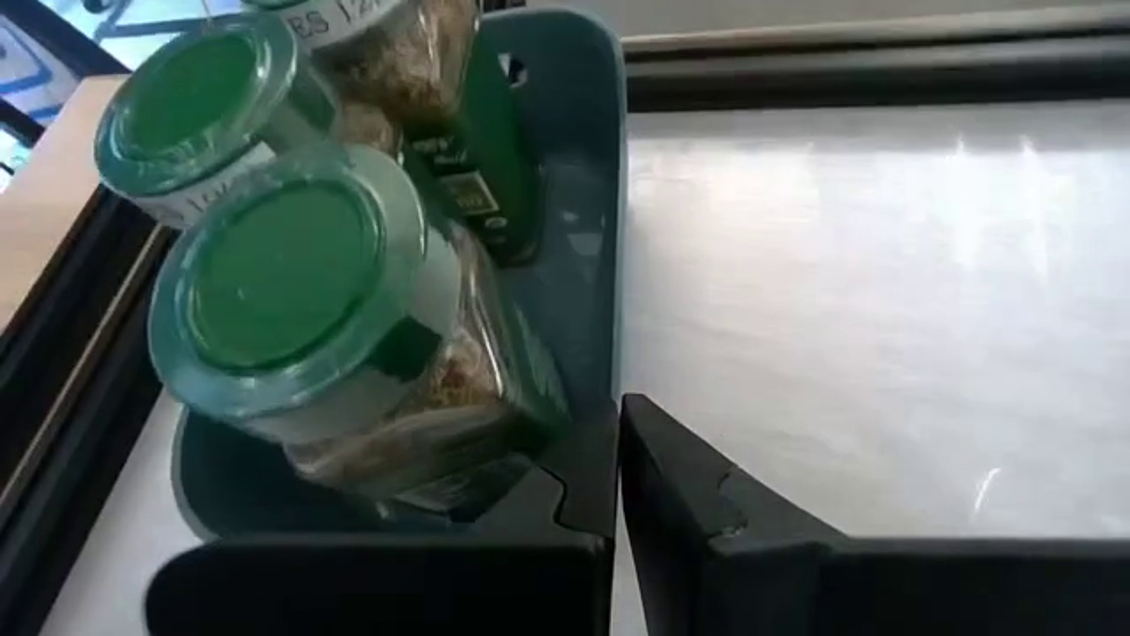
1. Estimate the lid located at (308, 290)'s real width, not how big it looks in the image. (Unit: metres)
0.046 metres.
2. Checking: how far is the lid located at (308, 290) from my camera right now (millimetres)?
81 millimetres.
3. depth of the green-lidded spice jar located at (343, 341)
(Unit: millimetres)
78 millimetres.
